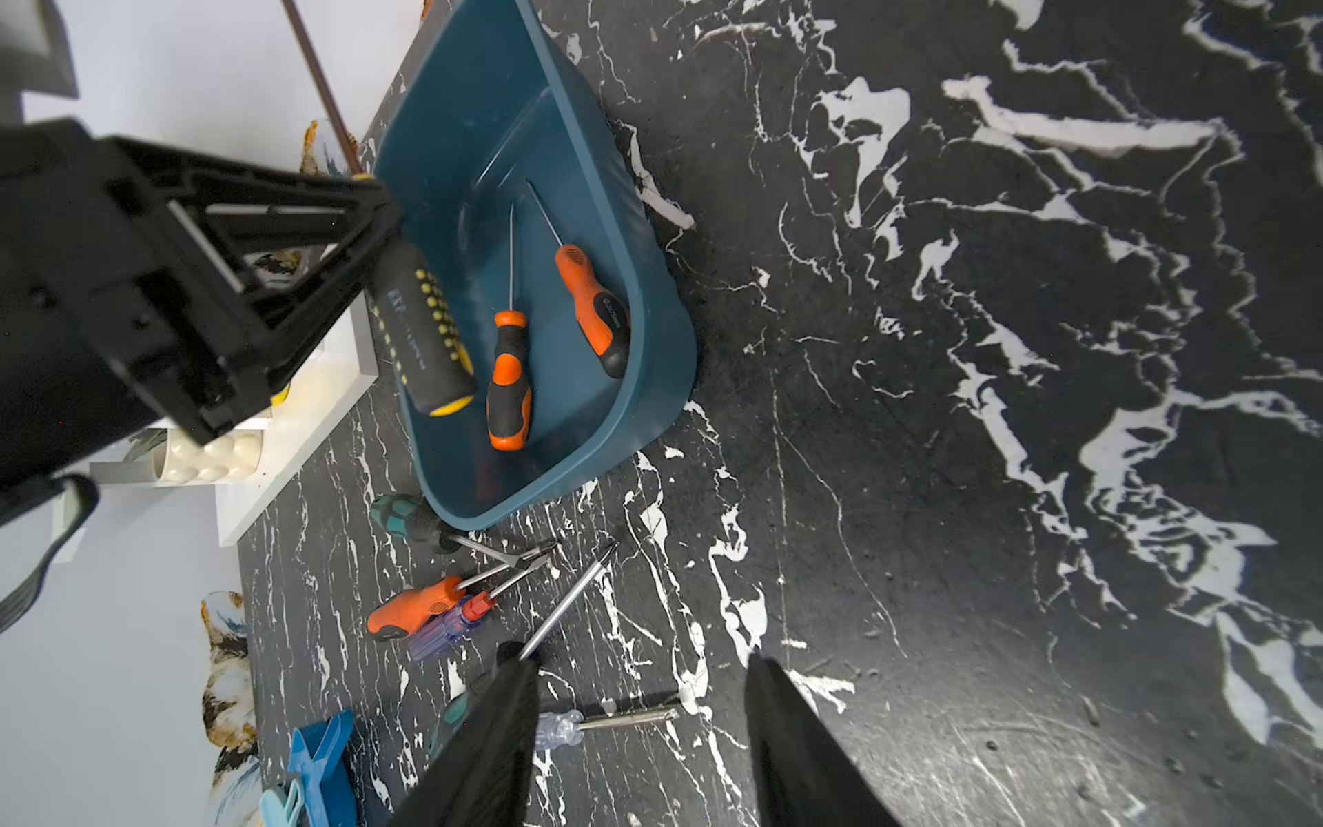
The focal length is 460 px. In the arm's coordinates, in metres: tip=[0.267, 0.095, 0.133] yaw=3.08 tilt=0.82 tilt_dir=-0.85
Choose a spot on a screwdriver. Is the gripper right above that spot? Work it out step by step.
Screwdriver: at (507, 391)
Spot straight below the gripper: (644, 683)
Gap right in the picture ~ -0.170 m
Gap up in the picture ~ 0.080 m
Picture right, in the arm's axes = (cos(yaw), sin(yaw)) = (cos(3.08), sin(3.08)) = (-0.998, 0.062)
Picture up, in the arm's axes = (-sin(yaw), cos(yaw)) = (-0.062, -0.998)
Move = gap right * picture right + gap up * picture up = -0.170 * (-0.998, 0.062) + 0.080 * (-0.062, -0.998) = (0.165, -0.090) m
Target = tip + move = (0.267, 0.095) + (0.165, -0.090) = (0.432, 0.005) m
Length of the move = sqrt(0.165**2 + (-0.090)**2) = 0.188 m
Lined up (within 0.02 m)? 0.188 >= 0.02, so no
